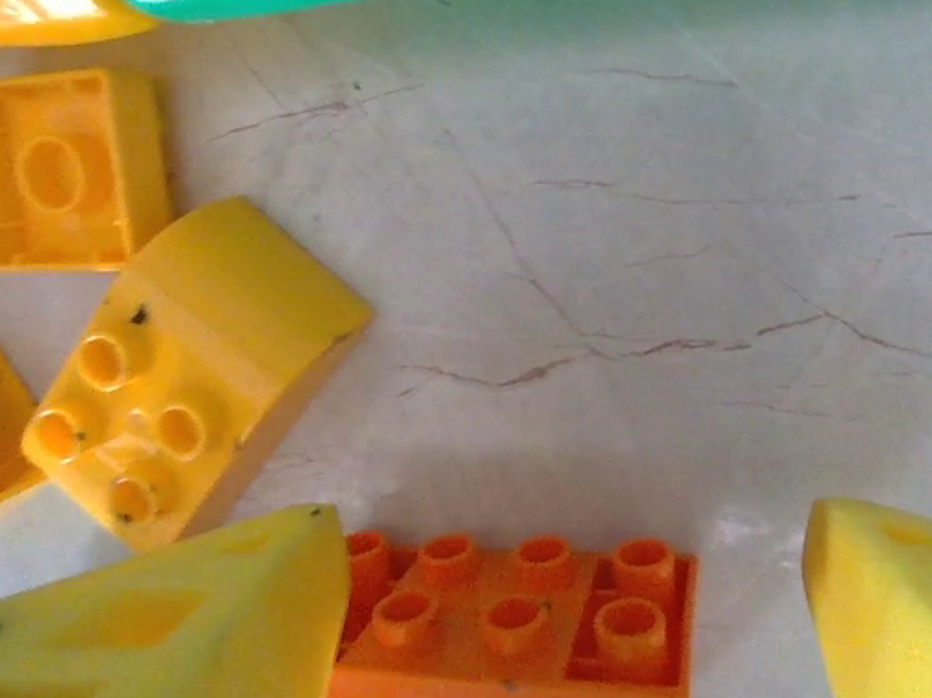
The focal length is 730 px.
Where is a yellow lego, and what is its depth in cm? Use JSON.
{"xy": [221, 327], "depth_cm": 11.0}
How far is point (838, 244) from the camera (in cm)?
10.5
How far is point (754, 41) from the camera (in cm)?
10.3
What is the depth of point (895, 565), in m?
0.071
